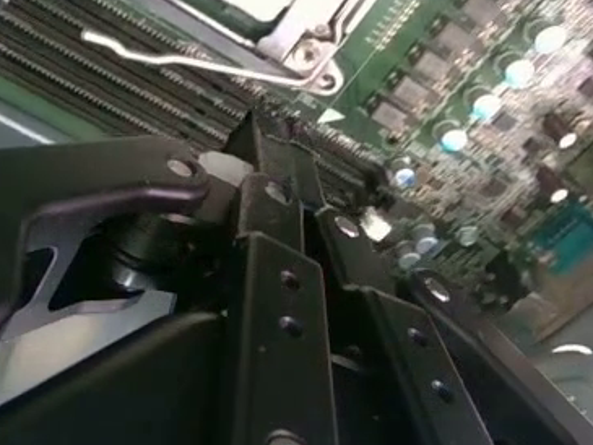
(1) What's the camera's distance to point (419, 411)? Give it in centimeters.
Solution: 8.1 cm or so.
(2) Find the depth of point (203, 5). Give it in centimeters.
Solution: 18.5 cm or so.
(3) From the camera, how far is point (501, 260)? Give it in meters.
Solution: It's about 0.255 m away.
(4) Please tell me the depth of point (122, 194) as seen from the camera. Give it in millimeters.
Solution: Estimated at 95 mm.
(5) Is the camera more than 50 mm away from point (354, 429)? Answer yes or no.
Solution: Yes
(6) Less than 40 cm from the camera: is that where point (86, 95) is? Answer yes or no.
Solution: Yes
